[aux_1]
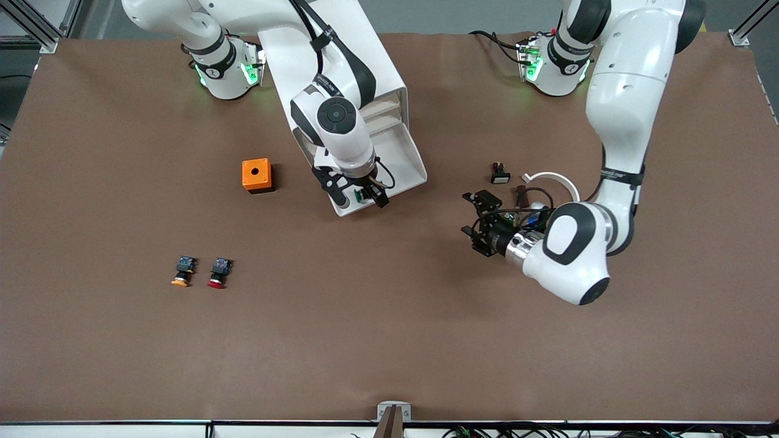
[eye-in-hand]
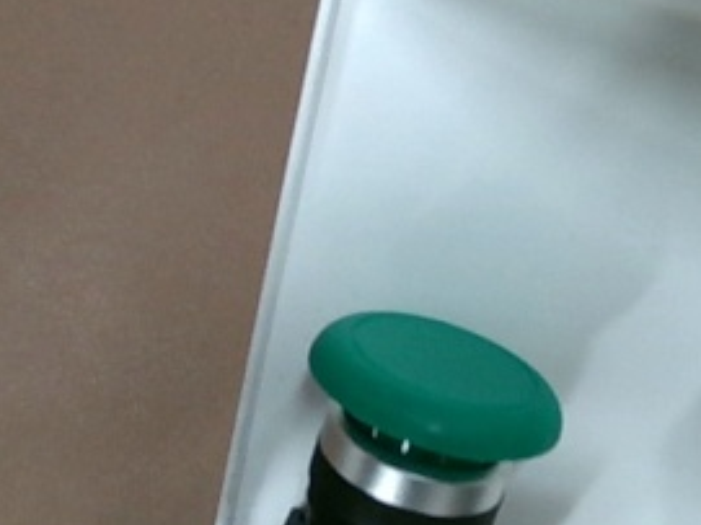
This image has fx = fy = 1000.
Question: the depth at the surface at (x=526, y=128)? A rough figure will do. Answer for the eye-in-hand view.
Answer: Around 19 centimeters.

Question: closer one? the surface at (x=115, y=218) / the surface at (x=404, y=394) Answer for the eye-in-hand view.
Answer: Closer: the surface at (x=404, y=394)

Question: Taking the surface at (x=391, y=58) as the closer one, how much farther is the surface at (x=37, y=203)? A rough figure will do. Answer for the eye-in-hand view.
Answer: 7 centimeters behind.

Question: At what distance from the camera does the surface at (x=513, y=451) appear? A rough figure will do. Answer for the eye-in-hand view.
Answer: 15 centimeters, roughly.

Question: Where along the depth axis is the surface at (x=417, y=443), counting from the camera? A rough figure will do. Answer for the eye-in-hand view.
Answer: The depth is 15 centimeters.

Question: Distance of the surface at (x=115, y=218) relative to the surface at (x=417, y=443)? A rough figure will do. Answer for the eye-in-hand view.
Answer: 13 centimeters

